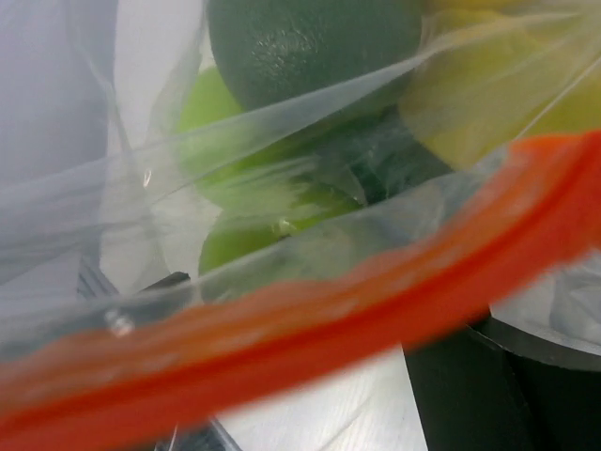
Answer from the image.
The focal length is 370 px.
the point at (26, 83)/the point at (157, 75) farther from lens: point at (26, 83)
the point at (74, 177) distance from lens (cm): 47.5
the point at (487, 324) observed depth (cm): 9.2
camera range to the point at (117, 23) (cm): 42.6
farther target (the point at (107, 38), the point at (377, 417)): point at (107, 38)
